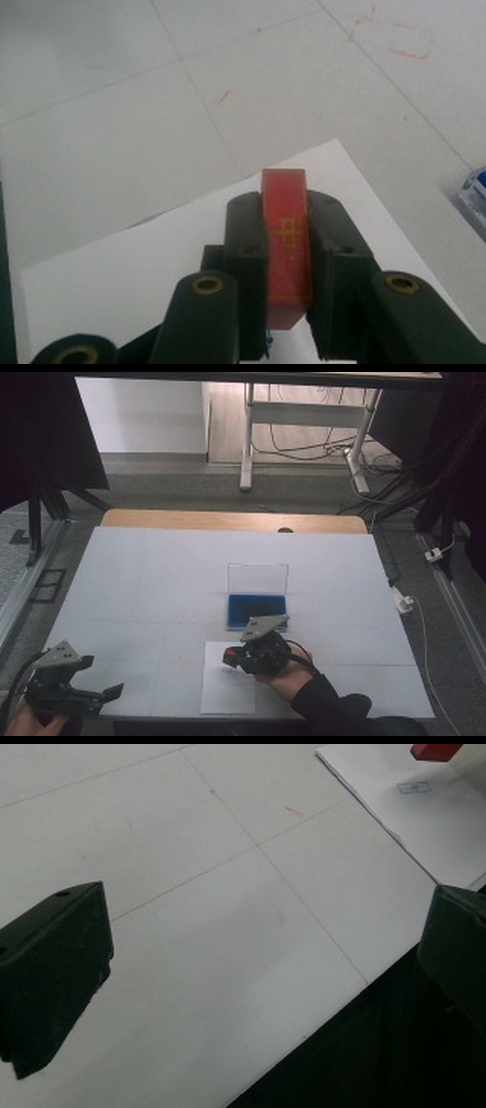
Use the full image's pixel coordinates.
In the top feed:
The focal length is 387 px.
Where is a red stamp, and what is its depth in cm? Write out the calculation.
Pixel: (286, 247)
Edge pixels: (283, 170), (291, 328)
Apparent span = √((291 − 283)² + (328 − 170)²) = 158 px
Physical span ≈ 4.0 cm
Depth = focal length × physical span ÷ apparent span = 387 × 4.0 ÷ 158 = 9.8 cm
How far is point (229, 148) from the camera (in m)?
0.185
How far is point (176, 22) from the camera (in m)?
0.237
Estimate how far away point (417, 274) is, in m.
0.145
